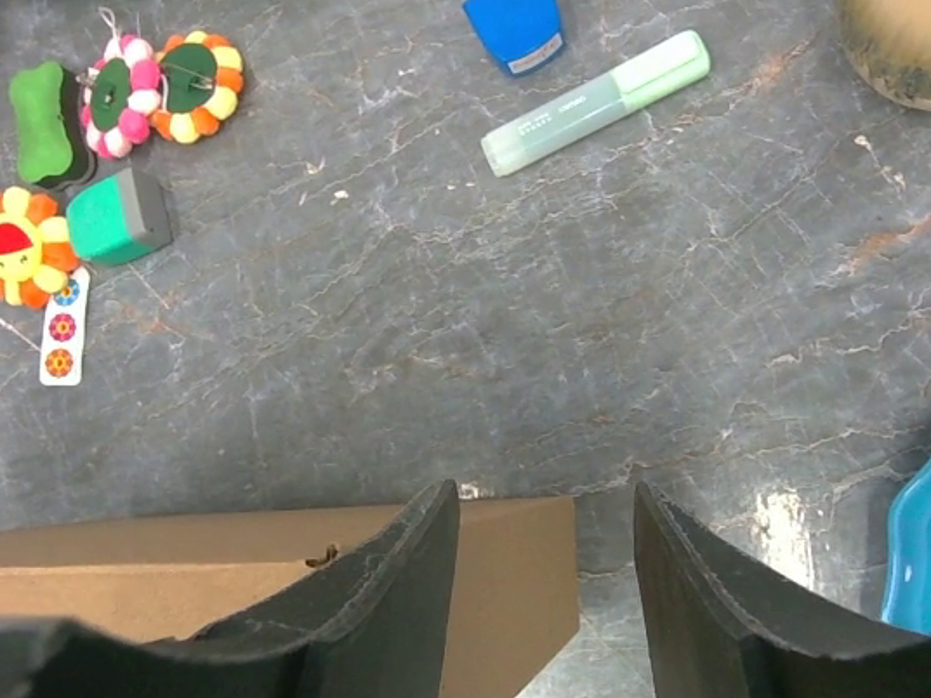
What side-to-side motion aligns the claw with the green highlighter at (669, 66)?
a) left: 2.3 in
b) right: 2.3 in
b)
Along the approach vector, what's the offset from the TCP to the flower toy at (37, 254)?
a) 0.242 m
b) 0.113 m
a)
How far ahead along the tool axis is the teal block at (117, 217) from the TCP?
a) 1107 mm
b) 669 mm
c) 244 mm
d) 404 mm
c)
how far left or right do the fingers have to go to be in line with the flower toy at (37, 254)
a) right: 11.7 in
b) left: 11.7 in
b)
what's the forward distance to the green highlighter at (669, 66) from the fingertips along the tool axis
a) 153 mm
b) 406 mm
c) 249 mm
c)
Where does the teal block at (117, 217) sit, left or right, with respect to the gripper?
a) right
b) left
b)
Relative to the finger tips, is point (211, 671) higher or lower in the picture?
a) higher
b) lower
b)
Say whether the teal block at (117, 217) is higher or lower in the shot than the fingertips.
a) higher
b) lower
a)
